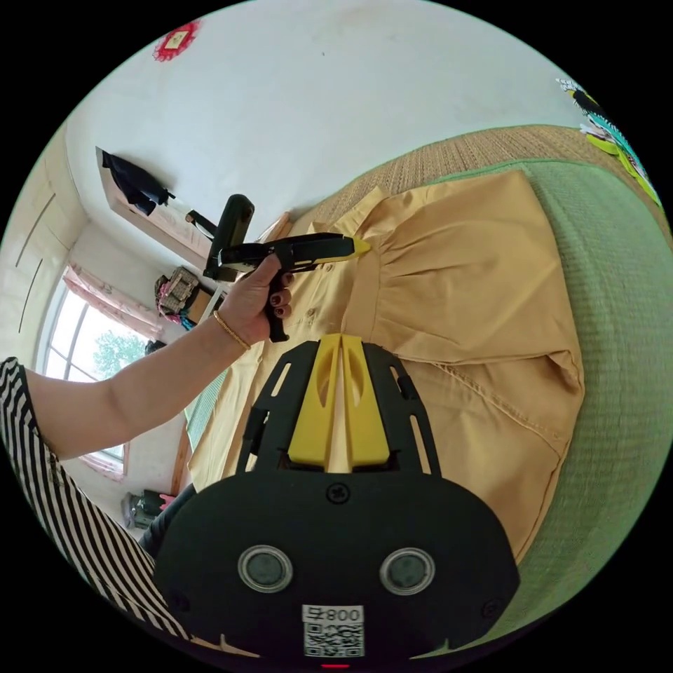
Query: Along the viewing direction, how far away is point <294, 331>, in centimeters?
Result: Close to 37.1 cm.
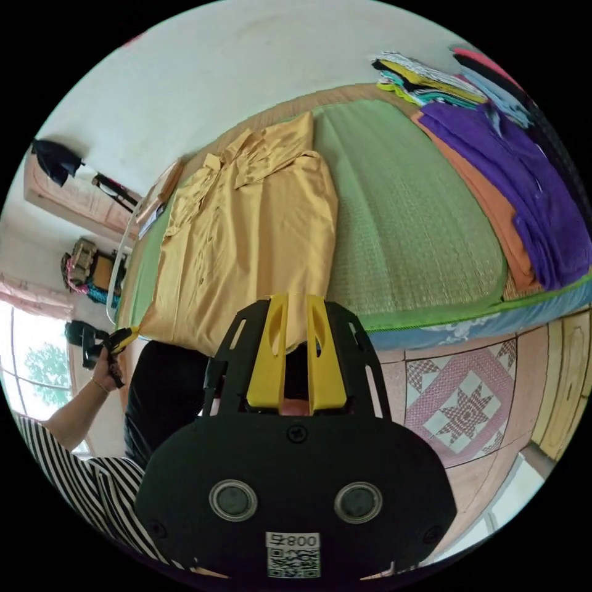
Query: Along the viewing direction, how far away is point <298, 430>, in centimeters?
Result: Close to 4.7 cm.
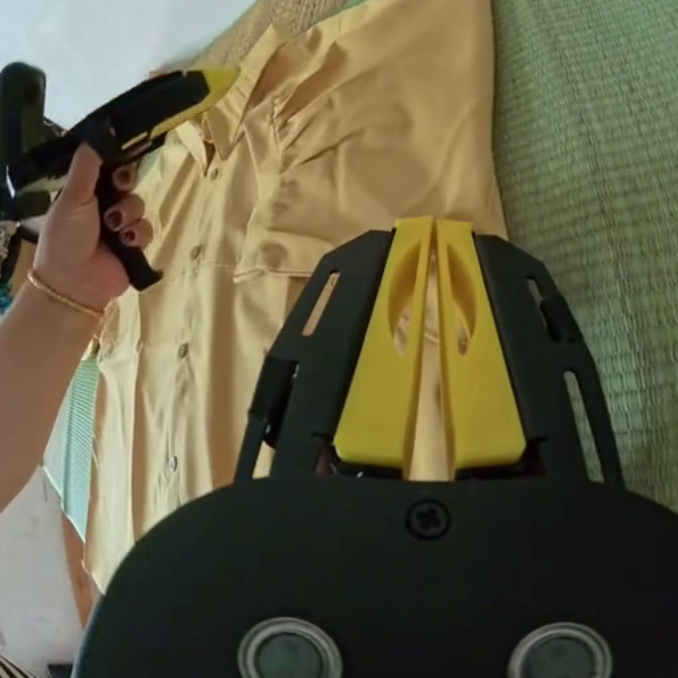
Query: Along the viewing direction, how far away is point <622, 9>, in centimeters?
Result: Close to 12.4 cm.
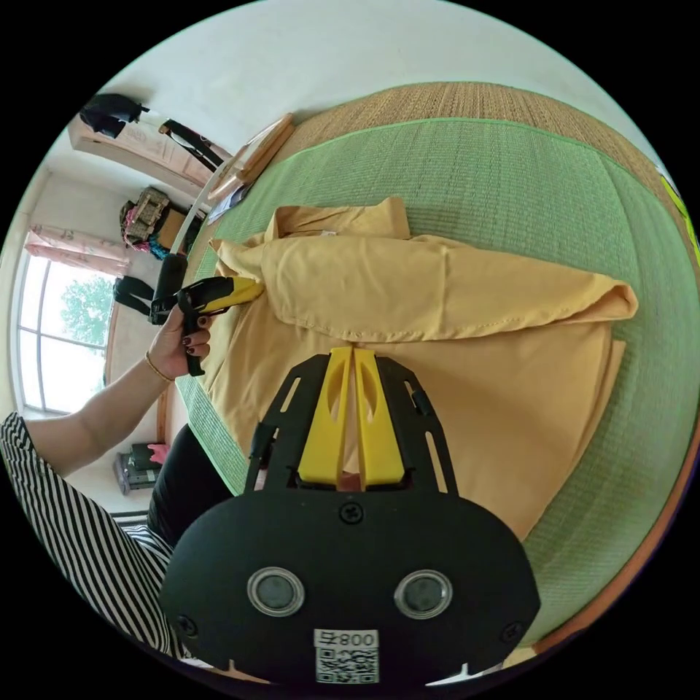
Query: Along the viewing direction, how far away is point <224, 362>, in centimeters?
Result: Close to 36.4 cm.
